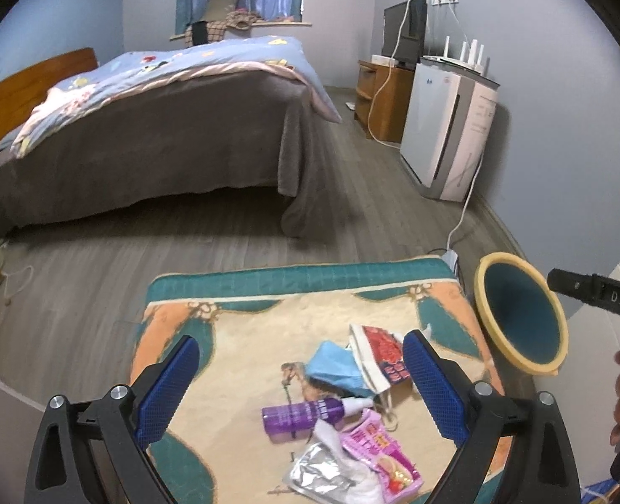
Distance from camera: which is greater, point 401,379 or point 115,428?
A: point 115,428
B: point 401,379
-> B
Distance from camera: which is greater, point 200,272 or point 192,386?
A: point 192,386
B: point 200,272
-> B
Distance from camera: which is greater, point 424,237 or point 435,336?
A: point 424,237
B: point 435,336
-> A
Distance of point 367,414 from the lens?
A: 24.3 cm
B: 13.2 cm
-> A
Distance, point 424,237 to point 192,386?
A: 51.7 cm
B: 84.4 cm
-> B
